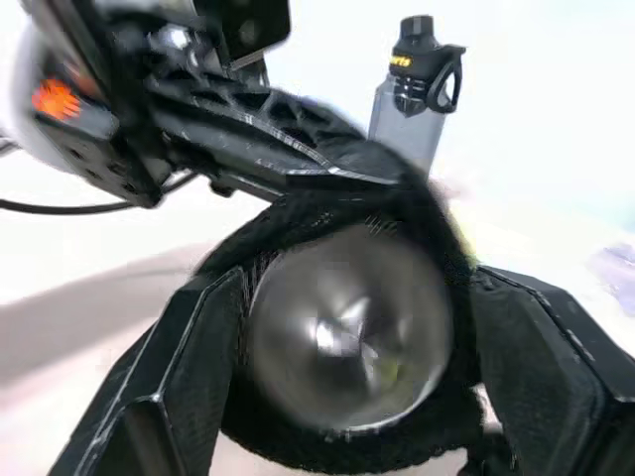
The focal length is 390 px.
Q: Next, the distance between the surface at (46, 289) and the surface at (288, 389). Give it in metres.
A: 0.249
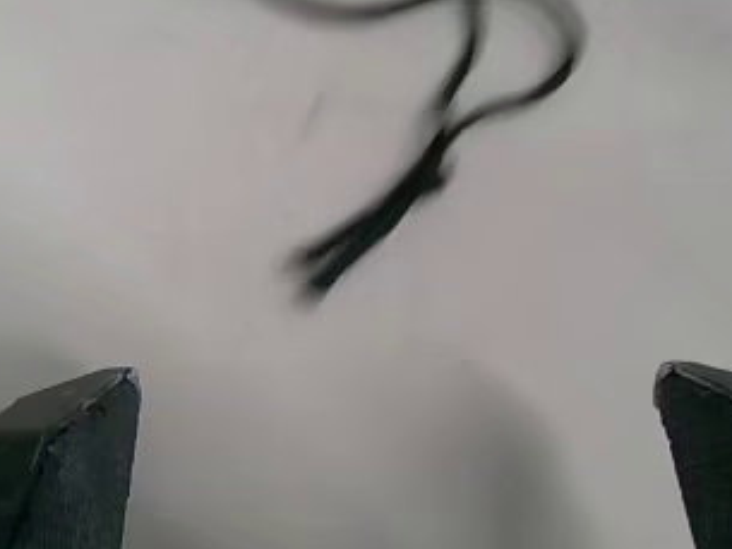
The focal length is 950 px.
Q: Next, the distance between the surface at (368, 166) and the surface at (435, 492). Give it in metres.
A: 0.053
